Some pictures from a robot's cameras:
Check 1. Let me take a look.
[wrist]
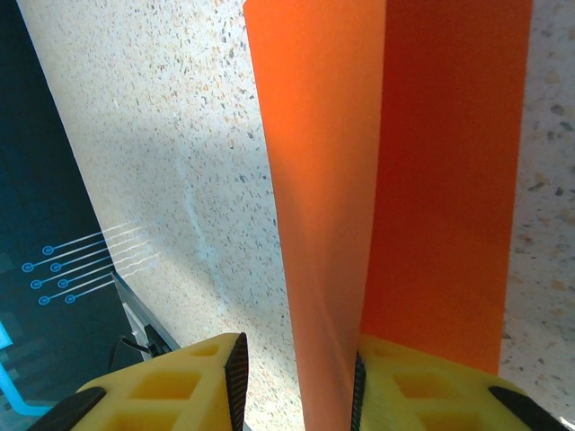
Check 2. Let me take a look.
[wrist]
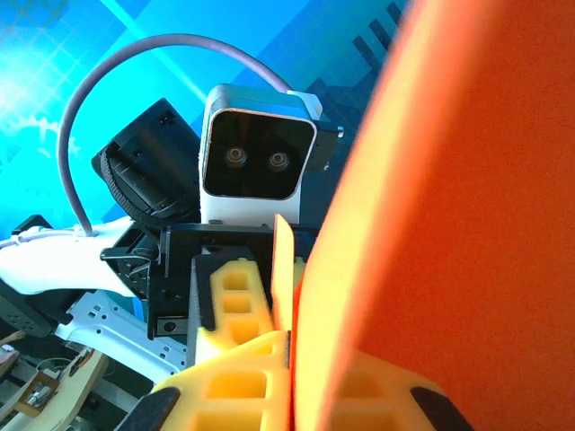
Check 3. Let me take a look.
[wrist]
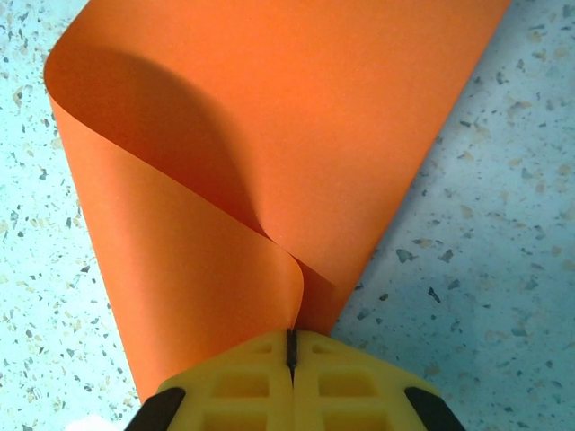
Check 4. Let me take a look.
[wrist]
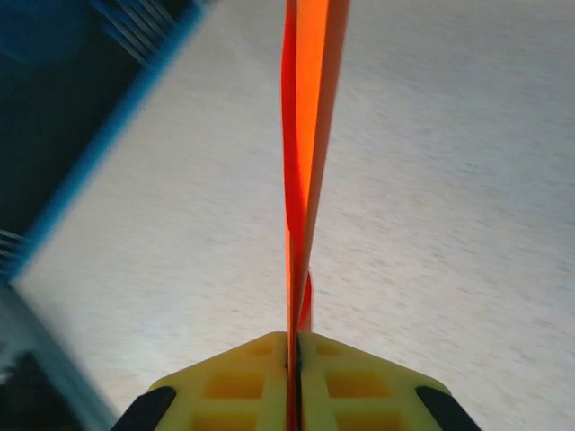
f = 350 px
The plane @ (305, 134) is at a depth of 6.9 centimetres.
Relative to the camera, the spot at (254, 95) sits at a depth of 55.3 centimetres.
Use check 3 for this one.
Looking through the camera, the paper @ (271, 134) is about 9.0 centimetres away.
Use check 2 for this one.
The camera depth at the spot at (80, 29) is 62.6 centimetres.
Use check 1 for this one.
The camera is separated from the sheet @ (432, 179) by 9.4 centimetres.
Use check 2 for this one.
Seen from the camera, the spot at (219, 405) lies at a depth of 5.9 centimetres.
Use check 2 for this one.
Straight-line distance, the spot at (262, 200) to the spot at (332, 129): 5.0 centimetres.
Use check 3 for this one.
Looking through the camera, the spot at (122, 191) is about 9.2 centimetres away.
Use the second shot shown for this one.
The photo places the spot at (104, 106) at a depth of 65.4 centimetres.
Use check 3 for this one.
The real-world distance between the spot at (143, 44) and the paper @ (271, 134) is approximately 4.4 centimetres.
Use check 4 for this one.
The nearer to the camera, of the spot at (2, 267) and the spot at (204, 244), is the spot at (204, 244).
